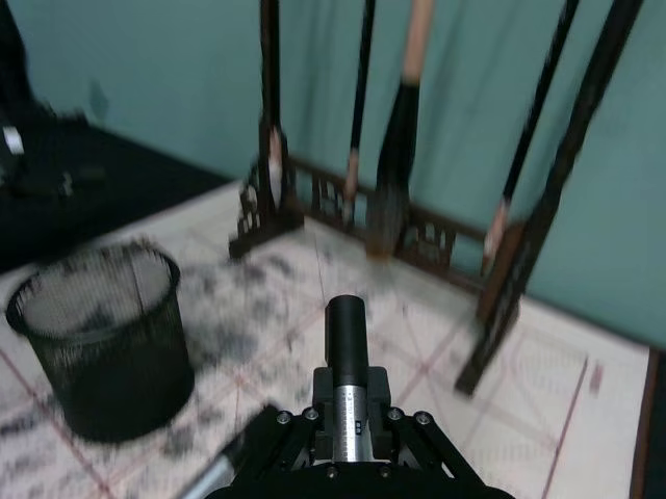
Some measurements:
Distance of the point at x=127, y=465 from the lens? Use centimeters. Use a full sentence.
From the viewpoint of this photo, the point at x=127, y=465 is 21.8 centimeters away.
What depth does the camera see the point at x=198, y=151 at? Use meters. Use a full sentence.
The point at x=198, y=151 lies at roughly 0.611 meters from the camera.
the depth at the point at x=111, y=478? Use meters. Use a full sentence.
The point at x=111, y=478 is at a depth of 0.212 meters.
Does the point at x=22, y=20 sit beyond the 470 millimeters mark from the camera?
yes
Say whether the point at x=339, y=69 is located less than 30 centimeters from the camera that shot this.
no
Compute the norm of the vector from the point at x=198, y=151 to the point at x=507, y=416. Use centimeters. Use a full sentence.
The straight-line distance between the point at x=198, y=151 and the point at x=507, y=416 is 53.7 centimeters.
